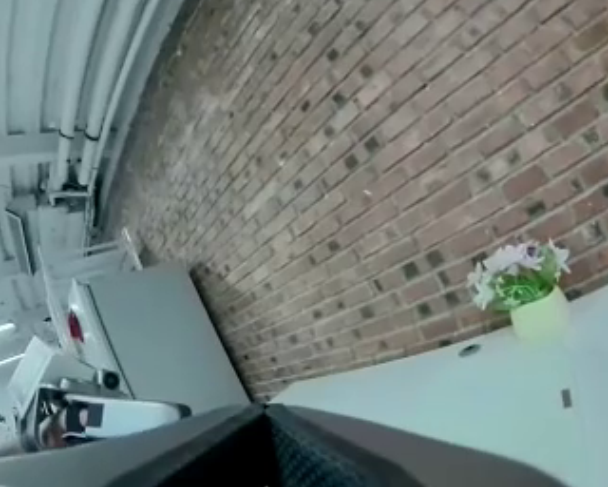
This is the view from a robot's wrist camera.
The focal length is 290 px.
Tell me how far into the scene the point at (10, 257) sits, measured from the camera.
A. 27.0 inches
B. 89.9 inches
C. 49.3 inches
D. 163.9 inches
B

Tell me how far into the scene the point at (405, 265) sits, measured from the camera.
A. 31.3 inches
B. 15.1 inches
A

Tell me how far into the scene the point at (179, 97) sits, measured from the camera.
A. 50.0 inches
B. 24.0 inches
A

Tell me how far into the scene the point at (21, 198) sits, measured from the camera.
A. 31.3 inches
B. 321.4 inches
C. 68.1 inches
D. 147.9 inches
C

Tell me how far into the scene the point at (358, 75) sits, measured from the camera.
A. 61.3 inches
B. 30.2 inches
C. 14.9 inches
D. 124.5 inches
B

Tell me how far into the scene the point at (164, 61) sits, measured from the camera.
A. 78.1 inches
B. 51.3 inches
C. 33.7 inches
B

